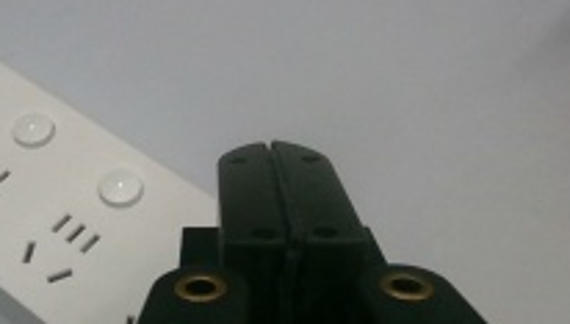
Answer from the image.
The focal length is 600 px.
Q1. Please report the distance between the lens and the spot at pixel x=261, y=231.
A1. I'd estimate 8.4 centimetres.

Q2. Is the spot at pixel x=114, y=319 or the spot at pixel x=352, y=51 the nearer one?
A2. Going with the spot at pixel x=114, y=319.

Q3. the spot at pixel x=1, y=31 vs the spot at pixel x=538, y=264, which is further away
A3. It's the spot at pixel x=1, y=31.

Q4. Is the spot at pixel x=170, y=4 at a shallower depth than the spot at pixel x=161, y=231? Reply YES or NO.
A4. NO.

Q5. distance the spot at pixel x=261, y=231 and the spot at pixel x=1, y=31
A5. Looks like 25.2 centimetres.

